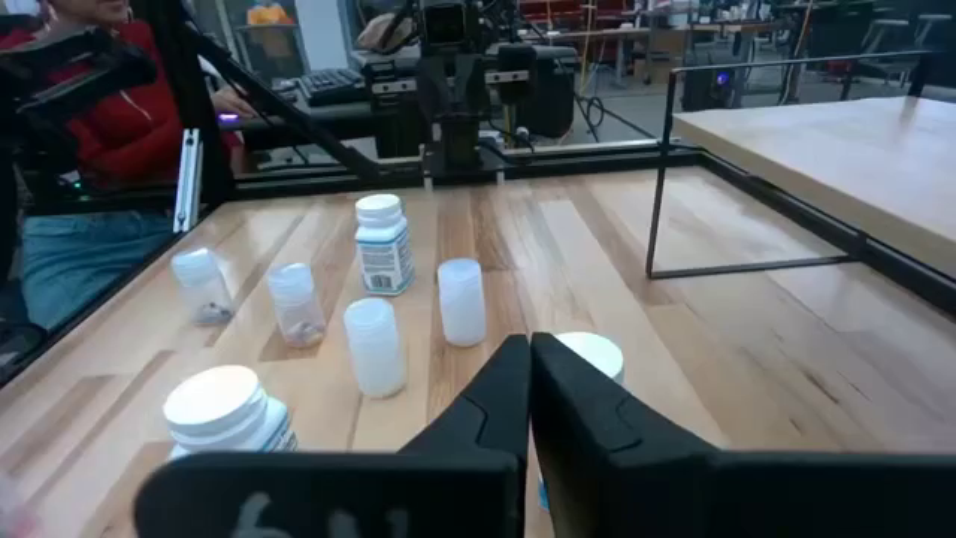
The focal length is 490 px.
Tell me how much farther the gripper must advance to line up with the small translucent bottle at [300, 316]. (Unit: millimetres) 239 mm
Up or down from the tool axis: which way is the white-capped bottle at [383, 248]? down
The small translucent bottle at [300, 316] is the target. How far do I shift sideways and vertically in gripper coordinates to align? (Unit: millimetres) left by 151 mm, then down by 105 mm
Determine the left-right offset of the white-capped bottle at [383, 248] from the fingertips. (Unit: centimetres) left by 9.9 cm
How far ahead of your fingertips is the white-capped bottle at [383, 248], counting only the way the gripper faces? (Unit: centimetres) 30.8 cm
